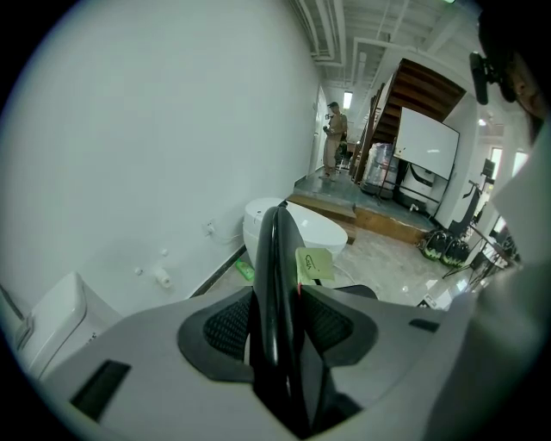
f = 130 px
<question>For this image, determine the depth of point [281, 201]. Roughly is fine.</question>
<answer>About 928 mm</answer>
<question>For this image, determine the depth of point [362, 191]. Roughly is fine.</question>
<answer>About 2517 mm</answer>
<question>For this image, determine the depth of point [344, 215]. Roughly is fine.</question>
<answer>About 1674 mm</answer>
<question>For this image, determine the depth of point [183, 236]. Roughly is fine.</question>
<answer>About 576 mm</answer>
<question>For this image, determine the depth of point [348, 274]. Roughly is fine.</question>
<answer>About 1063 mm</answer>
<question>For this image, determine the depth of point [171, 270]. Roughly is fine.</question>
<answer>About 536 mm</answer>
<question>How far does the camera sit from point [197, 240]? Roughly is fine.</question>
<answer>About 668 mm</answer>
